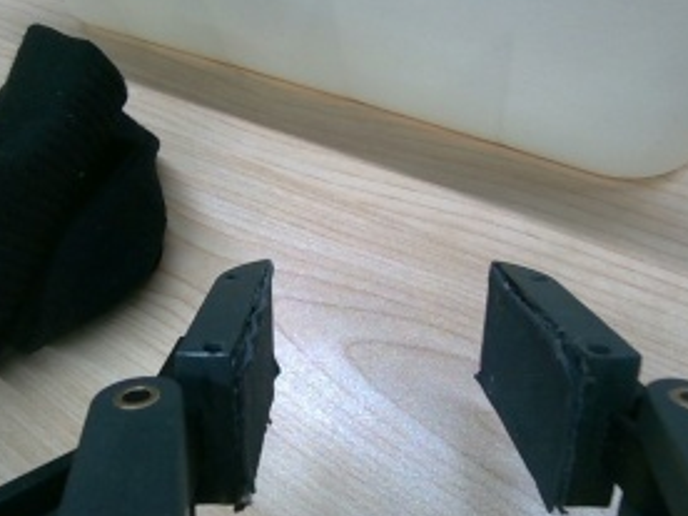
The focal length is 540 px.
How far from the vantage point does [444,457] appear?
0.130m

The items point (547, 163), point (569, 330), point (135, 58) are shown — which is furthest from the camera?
point (135, 58)

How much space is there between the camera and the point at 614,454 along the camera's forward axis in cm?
7.1

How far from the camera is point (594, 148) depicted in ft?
0.517

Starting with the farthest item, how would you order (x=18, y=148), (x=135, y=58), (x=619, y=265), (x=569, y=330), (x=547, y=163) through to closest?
1. (x=135, y=58)
2. (x=547, y=163)
3. (x=619, y=265)
4. (x=18, y=148)
5. (x=569, y=330)

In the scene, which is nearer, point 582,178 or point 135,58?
point 582,178

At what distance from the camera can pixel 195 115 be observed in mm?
212

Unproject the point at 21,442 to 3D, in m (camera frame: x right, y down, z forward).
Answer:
(-0.089, 0.051, 0.145)

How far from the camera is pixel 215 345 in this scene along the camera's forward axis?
7.0 centimetres

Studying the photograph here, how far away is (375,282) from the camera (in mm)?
160

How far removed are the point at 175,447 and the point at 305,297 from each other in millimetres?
104

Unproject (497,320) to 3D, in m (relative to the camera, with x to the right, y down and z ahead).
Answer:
(0.027, 0.011, 0.095)

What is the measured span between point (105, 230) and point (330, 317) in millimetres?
68

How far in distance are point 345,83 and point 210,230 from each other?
0.228 feet

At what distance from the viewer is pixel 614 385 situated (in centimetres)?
7.0

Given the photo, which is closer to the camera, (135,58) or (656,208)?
(656,208)

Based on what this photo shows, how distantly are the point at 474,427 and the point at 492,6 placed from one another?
0.103 metres

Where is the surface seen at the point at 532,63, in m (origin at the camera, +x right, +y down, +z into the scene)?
(0.049, -0.051, 0.143)

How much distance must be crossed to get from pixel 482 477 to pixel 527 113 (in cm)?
10.1

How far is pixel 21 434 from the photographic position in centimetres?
14.7

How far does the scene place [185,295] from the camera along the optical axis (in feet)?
0.544

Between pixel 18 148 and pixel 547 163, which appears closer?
pixel 18 148

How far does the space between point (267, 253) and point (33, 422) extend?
82 millimetres
